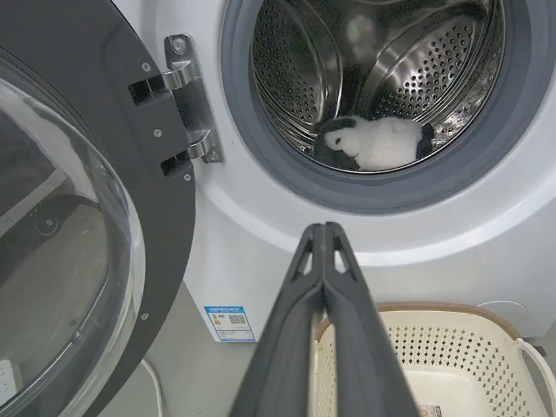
**How much deeper does the point at column 324, row 27 sit in the image than the point at column 530, row 123 (inches)? Just the number.**
11.4

**How much deeper does the toy located at column 374, row 144 sit in the image than the point at column 145, row 180 (inches)? Just the number.**
8.4

**How much deeper does the point at column 366, row 176 sit in the image than the point at column 112, row 50 (inches)? Just the number.**
8.1

**How far does the camera sit from the point at column 254, row 246 (inches)? Just the number.**
18.3

